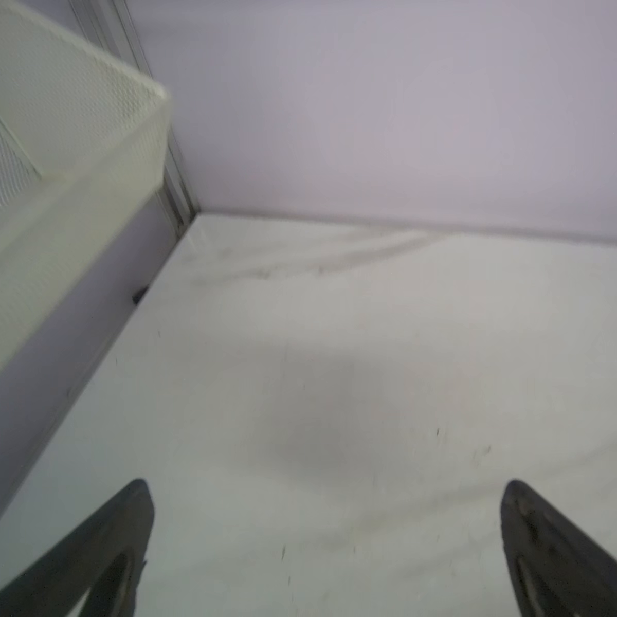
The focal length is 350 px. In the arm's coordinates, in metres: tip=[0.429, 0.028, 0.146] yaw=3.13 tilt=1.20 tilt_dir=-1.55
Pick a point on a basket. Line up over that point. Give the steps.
Basket: at (6, 131)
Going straight down, the gripper lands at: (352, 576)
Error right in the image ≈ -0.197 m
Error up in the image ≈ 0.197 m
Image right, in the arm's axes = (cos(yaw), sin(yaw)) = (cos(3.13), sin(3.13)) = (-1.000, 0.012)
Image up, in the arm's axes = (-sin(yaw), cos(yaw)) = (-0.012, -1.000)
Move = error right × image right + error up × image up = -0.197 × (-1.000, 0.012) + 0.197 × (-0.012, -1.000) = (0.195, -0.199) m
New position = tip + move = (0.429, 0.028) + (0.195, -0.199) = (0.624, -0.171) m
Length of the move = √(0.195² + (-0.199)²) = 0.279 m
Lined up to begin with (within 0.02 m)? 0.279 ≥ 0.02, so no
